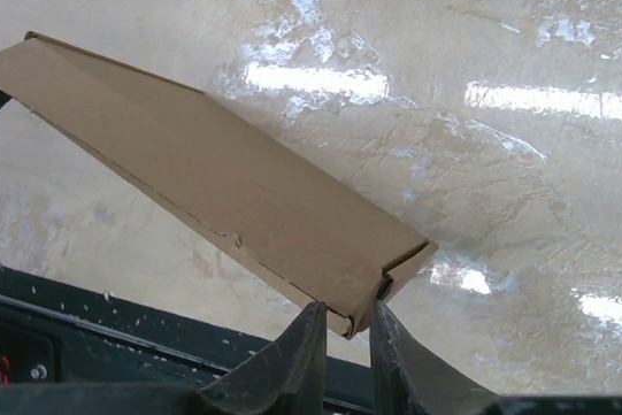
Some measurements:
What distance is the thin cardboard near (320, 243) from the camera at in centimetres? Answer: 17.9
Which direction, left or right, aligns the end effector with the thin cardboard near (320, 243)? Answer: left
